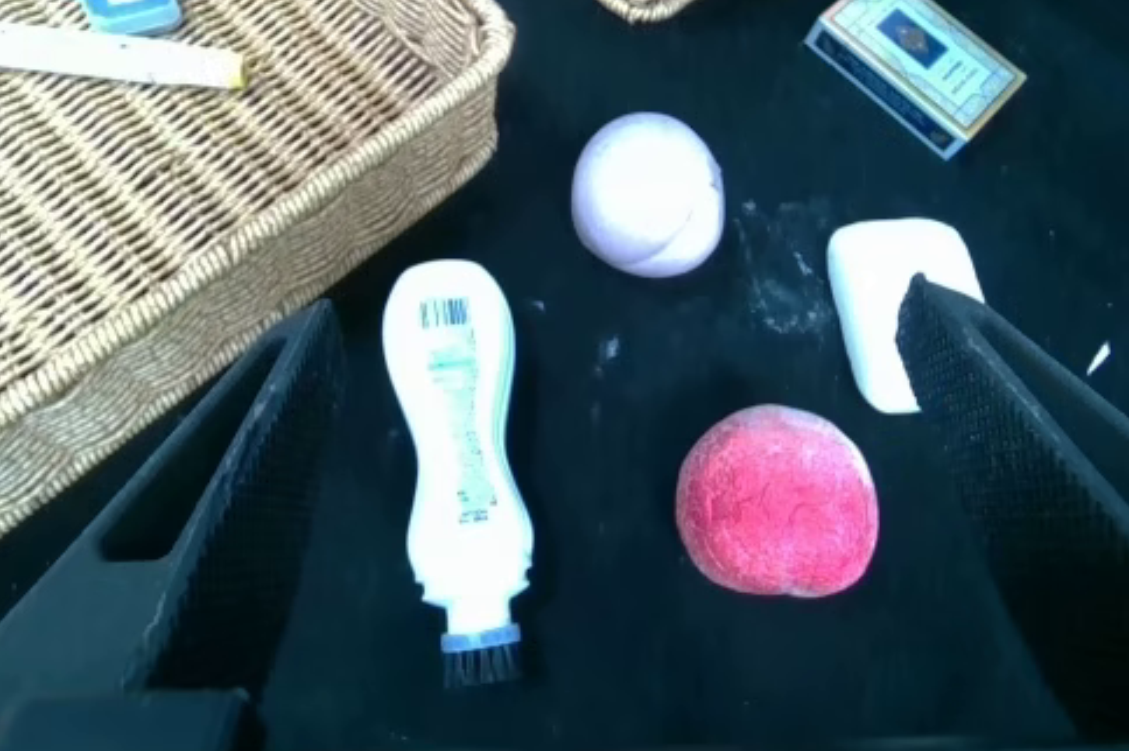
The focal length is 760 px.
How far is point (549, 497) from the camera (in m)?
0.292
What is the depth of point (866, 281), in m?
0.326
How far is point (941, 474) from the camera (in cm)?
31.9
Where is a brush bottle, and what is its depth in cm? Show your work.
Pixel: (460, 448)
Edges: (441, 260), (477, 650)
Apparent size = √((477 − 441)² + (650 − 260)²) = 392 px
Physical size ≈ 13.7 cm
Distance = focal length × physical size / apparent size = 760 × 13.7 / 392 = 26.6 cm
